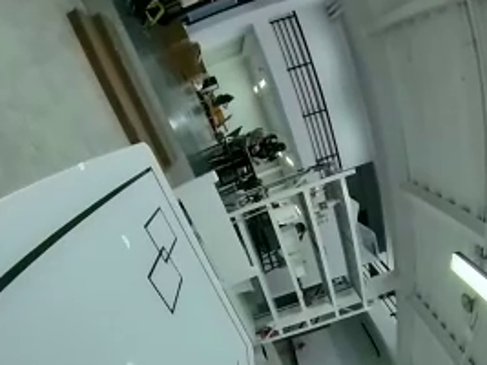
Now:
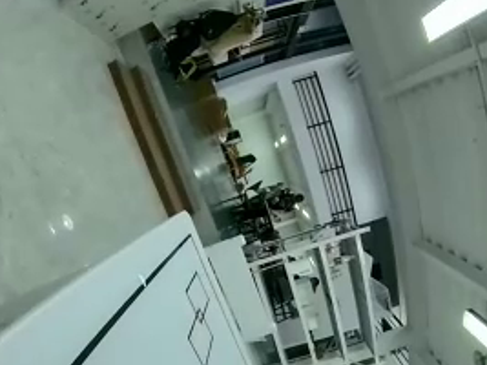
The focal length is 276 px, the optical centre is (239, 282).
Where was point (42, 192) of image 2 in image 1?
[5, 153]
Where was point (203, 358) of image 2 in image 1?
[169, 301]
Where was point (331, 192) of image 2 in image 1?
[314, 137]
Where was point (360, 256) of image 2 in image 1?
[345, 200]
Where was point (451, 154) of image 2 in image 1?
[438, 93]
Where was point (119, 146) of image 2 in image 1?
[85, 99]
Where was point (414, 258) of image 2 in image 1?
[401, 201]
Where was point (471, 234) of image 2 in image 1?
[459, 176]
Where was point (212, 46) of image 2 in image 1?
out of view
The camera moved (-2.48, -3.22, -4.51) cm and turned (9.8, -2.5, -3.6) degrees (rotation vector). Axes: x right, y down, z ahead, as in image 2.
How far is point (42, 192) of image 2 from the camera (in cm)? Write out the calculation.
In image 1: (5, 153)
Lens distortion: too large to triangulate
Depth ≈ 110.1 cm
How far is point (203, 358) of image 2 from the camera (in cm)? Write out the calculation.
In image 1: (169, 301)
Lens distortion: small
Corrected for the turn = (169, 301) rotated by (-9.8, 2.5, 3.6) degrees = (178, 345)
Disparity in x = 178 - 203 = -25 px
Pixels from centre = 178 - 239 = -61 px
Depth = (focal length * move right - pixels from centre * move ahead) / disparity = (276 * (-2.48) - (-61) * (-4.51)) / (-25) = (-684.48 - 275.11) / (-25) = -959.59 / (-25) = 38.4 cm
